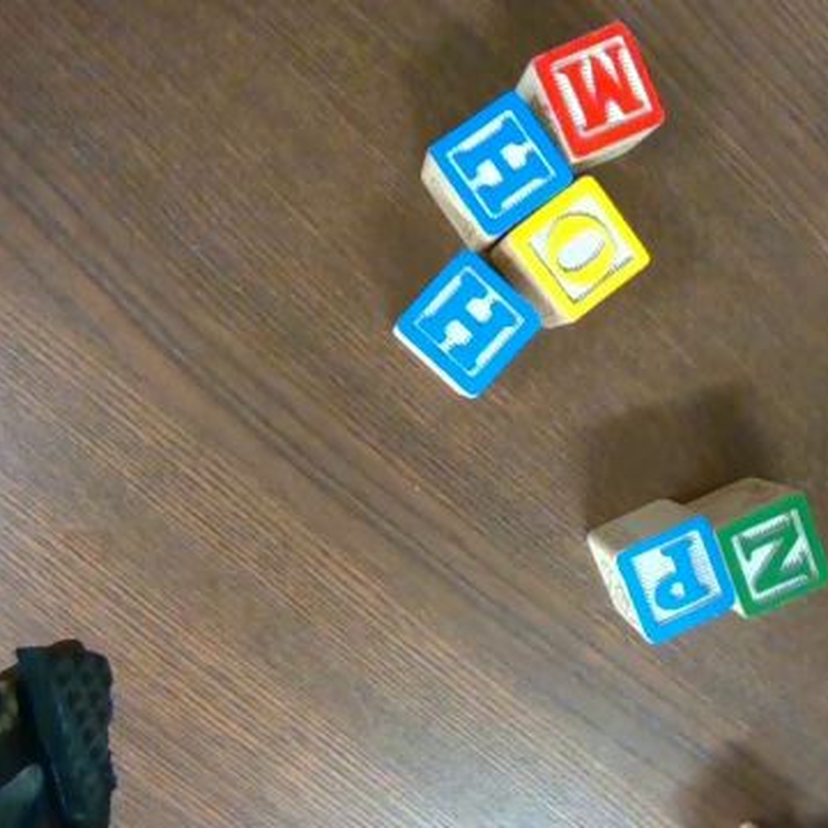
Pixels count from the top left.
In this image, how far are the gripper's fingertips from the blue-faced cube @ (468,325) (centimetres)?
12.4 centimetres
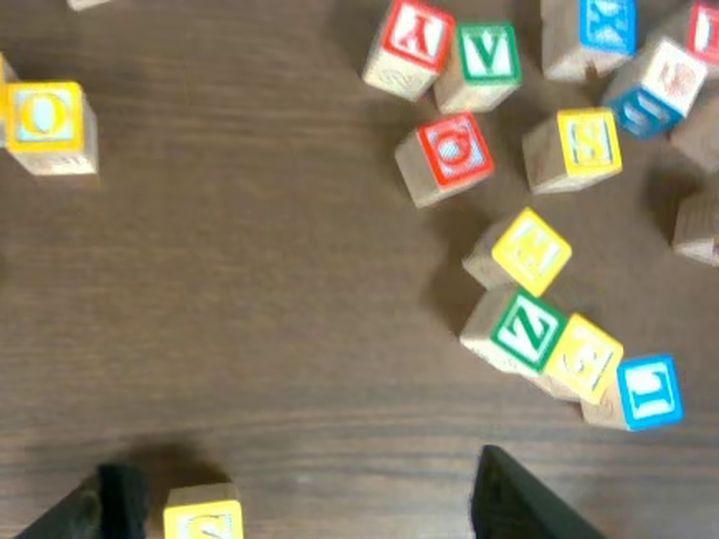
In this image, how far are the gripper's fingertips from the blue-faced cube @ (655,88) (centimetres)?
28.5 centimetres
